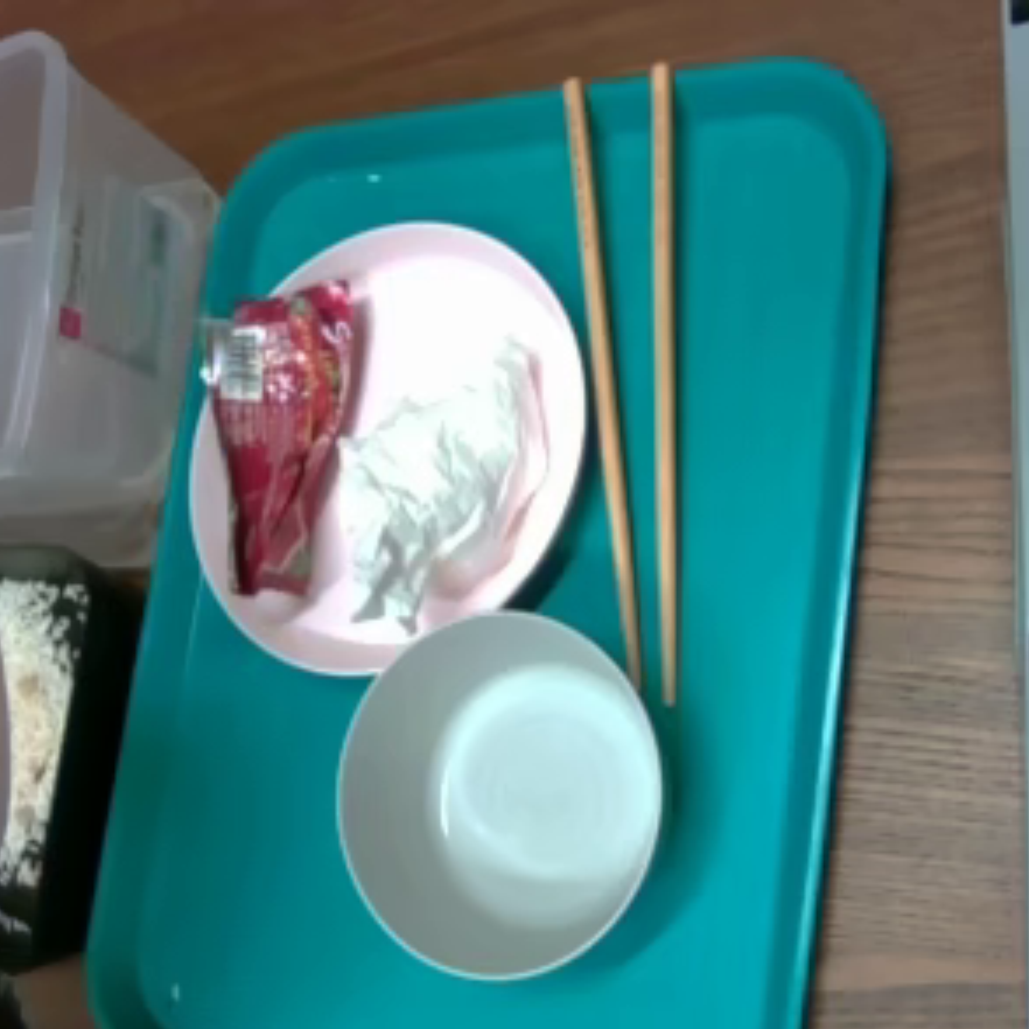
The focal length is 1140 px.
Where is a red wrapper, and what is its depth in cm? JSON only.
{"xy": [278, 365], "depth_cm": 47.9}
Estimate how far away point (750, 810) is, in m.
0.384
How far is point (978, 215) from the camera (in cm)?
38.7
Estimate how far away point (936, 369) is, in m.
0.385
